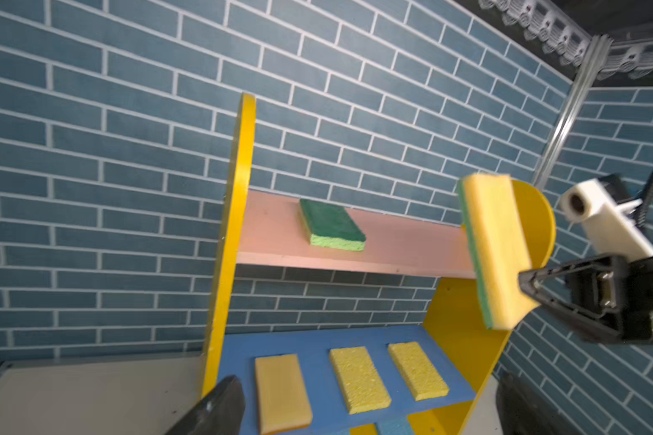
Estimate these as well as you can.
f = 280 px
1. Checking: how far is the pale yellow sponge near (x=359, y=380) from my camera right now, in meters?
0.507
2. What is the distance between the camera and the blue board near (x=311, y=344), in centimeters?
56.9
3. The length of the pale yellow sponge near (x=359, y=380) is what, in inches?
4.5
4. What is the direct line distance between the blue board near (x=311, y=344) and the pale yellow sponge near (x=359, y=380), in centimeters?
12.0
